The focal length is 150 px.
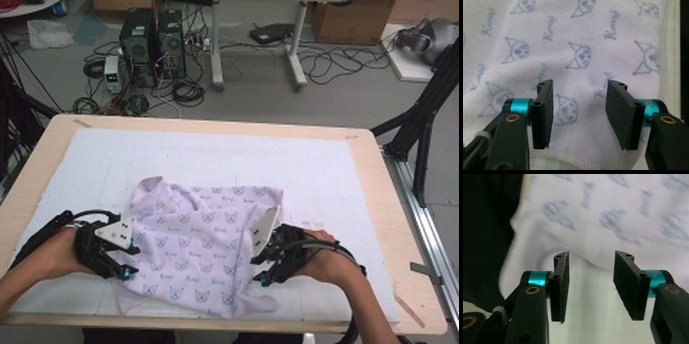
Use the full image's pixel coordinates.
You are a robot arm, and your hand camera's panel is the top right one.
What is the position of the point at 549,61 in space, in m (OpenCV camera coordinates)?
(-0.023, -0.020, 0.132)

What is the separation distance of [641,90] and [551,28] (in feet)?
0.316

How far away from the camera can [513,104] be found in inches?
3.21

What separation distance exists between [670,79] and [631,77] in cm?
4.5

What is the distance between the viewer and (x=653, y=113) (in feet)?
0.267

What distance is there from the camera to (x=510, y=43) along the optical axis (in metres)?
0.138

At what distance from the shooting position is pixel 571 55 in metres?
0.137

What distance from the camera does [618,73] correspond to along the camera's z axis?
0.434 feet

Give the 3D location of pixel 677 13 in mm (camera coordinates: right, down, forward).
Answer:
(102, -71, 160)

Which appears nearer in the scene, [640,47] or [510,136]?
[510,136]

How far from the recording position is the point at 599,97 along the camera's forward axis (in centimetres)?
12.3

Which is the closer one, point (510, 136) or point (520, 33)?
point (510, 136)

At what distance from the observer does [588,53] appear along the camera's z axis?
0.139 m

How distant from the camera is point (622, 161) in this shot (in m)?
0.102

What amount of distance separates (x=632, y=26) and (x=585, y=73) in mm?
60

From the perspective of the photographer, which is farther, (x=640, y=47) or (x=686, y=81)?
(x=686, y=81)

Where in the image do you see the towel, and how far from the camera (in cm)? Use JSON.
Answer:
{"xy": [564, 53], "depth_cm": 13.7}

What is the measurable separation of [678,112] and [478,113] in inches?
6.76
